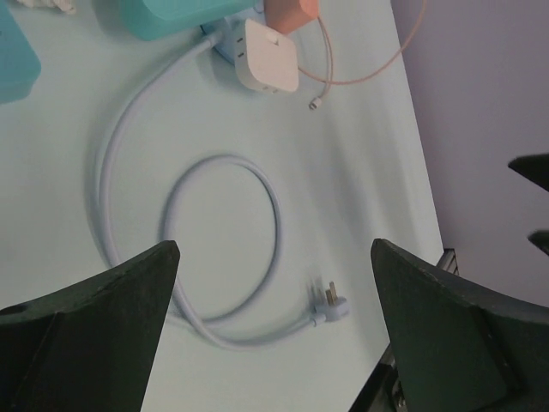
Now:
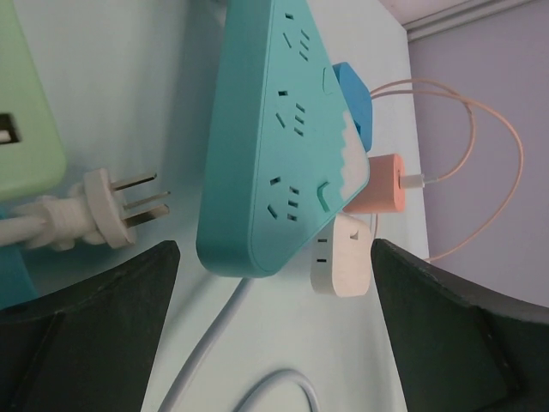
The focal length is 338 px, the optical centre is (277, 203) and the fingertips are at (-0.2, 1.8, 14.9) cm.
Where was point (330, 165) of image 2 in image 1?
out of view
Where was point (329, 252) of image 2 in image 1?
[245, 46]
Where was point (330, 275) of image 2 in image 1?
[247, 63]
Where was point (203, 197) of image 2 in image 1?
out of view
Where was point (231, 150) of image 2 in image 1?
out of view
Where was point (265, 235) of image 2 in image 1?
out of view
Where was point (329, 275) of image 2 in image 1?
[246, 62]
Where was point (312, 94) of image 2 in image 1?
out of view
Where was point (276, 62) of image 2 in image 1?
out of view
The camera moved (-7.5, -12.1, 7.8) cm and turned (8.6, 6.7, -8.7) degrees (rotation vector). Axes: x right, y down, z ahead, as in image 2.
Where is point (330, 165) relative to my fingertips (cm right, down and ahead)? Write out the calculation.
Match in image 1: out of view, so can't triangulate
Depth: about 17.8 cm
Right of the camera = (x - centre x) * depth / focal length = (330 - 277) * 17.8 / 338 = 2.8 cm
Down from the camera = (y - centre y) * depth / focal length = (165 - 203) * 17.8 / 338 = -2.0 cm
From the fingertips = (right, down, depth) - fingertips = (2.8, -2.0, 17.8) - (-0.2, 1.8, 14.9) = (3.0, -3.8, 2.9) cm
Would closing now pinch that exact spot? no
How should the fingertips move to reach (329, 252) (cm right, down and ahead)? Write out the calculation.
Match in image 1: (245, 46)
Lens distortion: small
Without the rotation = (245, 46) rotated by (-8.6, -6.7, 8.7) degrees = (227, 97)
Parallax in y = 97 - 252 = -155 px
Pixels from centre = 97 - 203 = -106 px
Depth = (focal length * move down - pixels from centre * move ahead) / parallax = (338 * (-12.1) - (-106) * 7.8) / (-155) = (-4089.8 - (-826.8)) / (-155) = -3263 / (-155) = 21.1 cm
Right of the camera = (x - centre x) * depth / focal length = (329 - 277) * 21.1 / 338 = 3.2 cm
Down from the camera = (y - centre y) * depth / focal length = (252 - 203) * 21.1 / 338 = 3.1 cm
From the fingertips = (right, down, depth) - fingertips = (3.2, 3.1, 21.1) - (-0.2, 1.8, 14.9) = (3.4, 1.3, 6.2) cm
Would closing now pinch that exact spot? no
